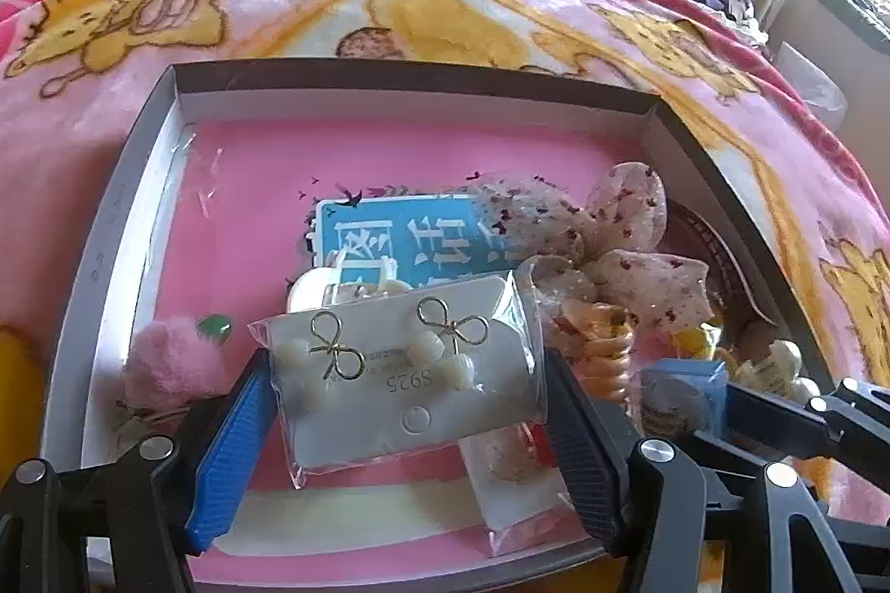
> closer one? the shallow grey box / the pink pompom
The pink pompom, it seems.
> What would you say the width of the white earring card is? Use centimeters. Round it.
About 4 cm.
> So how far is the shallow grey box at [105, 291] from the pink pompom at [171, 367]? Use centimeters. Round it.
Best guess: 5 cm.
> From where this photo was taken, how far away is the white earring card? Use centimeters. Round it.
Maybe 11 cm.
